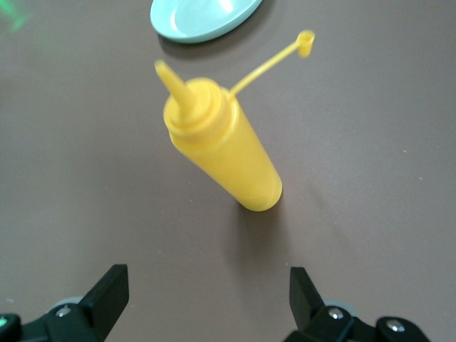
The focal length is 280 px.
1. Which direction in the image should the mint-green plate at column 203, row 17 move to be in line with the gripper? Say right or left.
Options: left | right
right
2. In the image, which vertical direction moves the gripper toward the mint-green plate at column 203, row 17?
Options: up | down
up
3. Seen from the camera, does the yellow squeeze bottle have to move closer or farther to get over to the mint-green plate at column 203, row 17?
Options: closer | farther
farther
